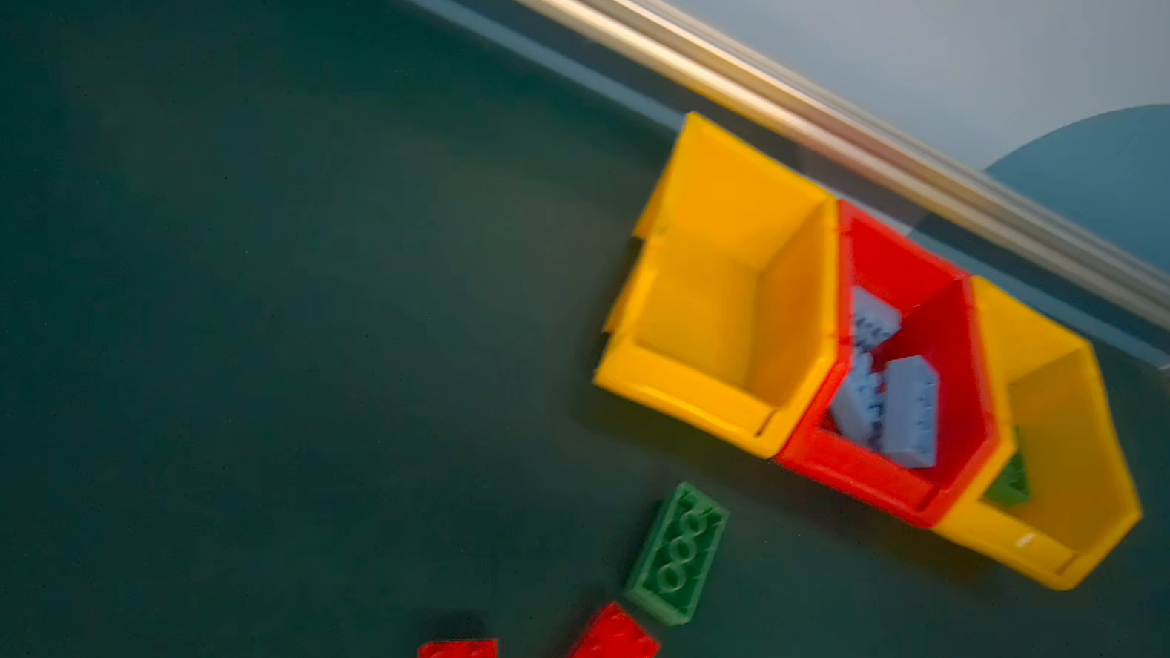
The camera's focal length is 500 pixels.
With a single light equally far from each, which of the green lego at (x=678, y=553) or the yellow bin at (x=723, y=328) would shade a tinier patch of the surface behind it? the green lego
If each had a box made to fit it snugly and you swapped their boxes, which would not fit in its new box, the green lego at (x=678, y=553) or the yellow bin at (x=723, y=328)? the yellow bin
